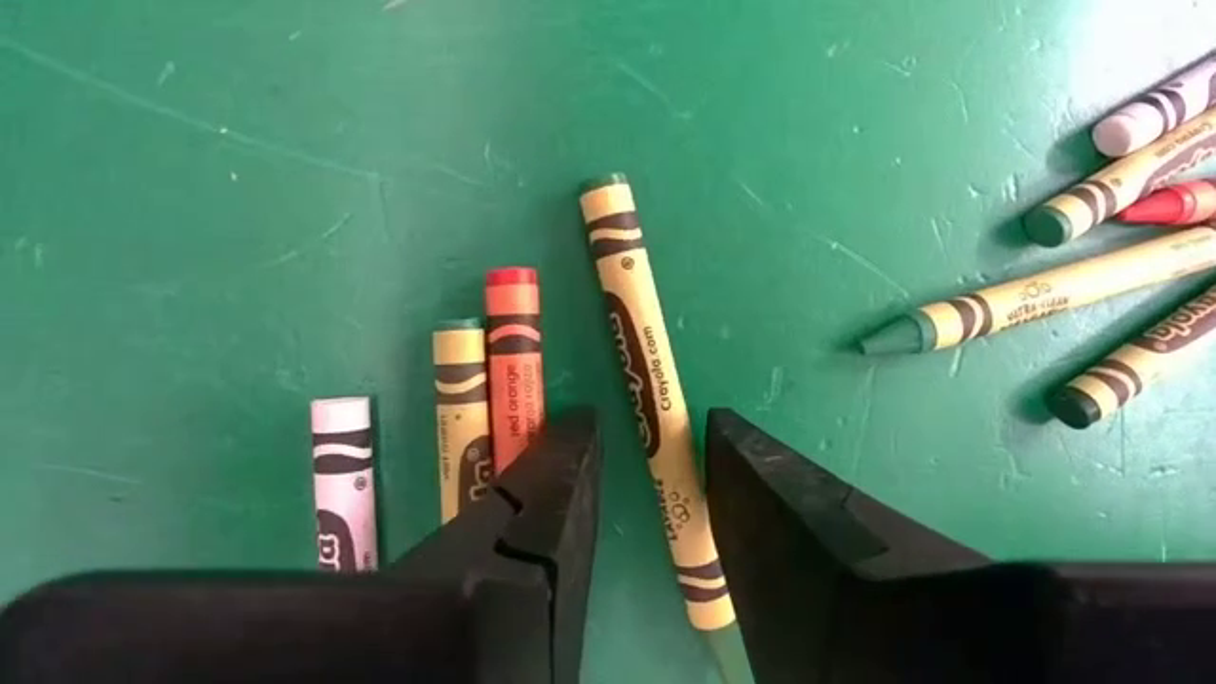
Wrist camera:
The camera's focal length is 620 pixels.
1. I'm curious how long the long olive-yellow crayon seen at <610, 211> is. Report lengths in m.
Roughly 0.076 m at its longest.
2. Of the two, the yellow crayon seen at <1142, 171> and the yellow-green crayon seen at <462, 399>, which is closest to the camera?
The yellow-green crayon is nearer the lens.
